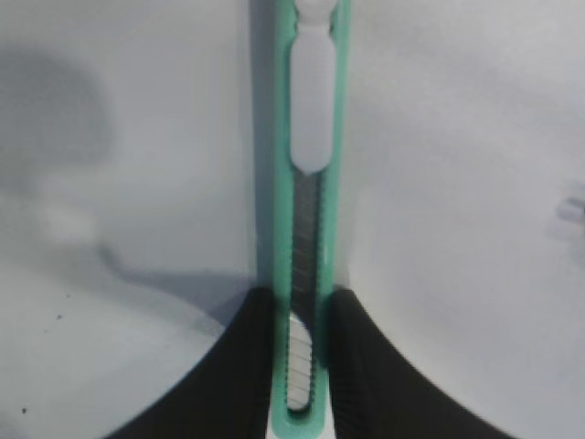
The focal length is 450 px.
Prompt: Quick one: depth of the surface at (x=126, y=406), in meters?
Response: It's about 0.129 meters away.

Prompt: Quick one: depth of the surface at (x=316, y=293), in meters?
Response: It's about 0.114 meters away.

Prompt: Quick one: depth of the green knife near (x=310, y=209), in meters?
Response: It's about 0.109 meters away.

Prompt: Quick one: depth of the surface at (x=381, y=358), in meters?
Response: It's about 0.084 meters away.

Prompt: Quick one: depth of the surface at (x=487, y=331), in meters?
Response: It's about 0.127 meters away.

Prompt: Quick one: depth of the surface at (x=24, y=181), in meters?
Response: It's about 0.108 meters away.

